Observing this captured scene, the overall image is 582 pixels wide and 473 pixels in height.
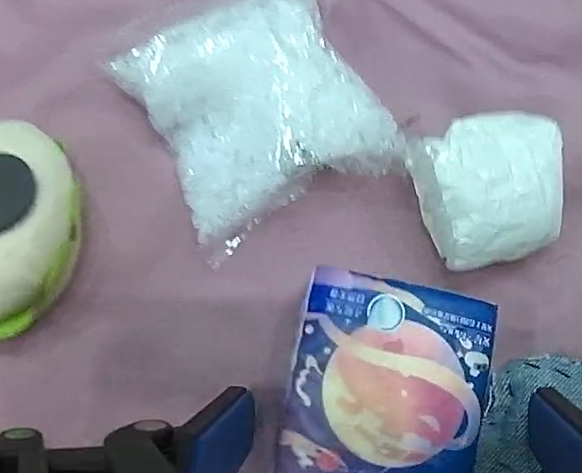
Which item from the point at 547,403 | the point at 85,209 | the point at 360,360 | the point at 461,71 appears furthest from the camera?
the point at 461,71

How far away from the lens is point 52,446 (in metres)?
0.155

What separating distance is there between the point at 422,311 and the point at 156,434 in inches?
3.01

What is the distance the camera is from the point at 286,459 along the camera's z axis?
0.141 m

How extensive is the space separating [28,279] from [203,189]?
0.060 meters

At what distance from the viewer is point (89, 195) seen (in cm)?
17.9

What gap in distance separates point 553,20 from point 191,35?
5.98 inches

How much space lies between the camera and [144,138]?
0.617 ft

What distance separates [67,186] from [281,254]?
67mm

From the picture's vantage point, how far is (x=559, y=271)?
7.33 inches

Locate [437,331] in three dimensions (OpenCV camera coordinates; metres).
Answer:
(0.037, 0.024, 0.148)

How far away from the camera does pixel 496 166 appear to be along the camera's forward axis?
0.544 feet

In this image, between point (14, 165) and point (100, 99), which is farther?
point (100, 99)

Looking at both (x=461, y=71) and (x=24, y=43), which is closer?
(x=24, y=43)

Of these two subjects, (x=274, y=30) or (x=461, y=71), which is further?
(x=461, y=71)

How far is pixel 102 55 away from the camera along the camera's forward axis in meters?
0.192

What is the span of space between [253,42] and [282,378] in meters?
0.104

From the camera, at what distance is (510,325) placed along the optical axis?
179 millimetres

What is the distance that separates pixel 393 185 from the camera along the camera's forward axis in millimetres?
191

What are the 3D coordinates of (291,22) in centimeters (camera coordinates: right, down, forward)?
(-0.2, -7.0, 18.8)

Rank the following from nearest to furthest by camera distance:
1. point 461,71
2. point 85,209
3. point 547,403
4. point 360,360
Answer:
point 547,403 < point 360,360 < point 85,209 < point 461,71

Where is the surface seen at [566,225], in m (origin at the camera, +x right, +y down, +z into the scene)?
(0.095, -0.004, 0.193)

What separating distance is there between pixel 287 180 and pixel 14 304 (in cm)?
8.8
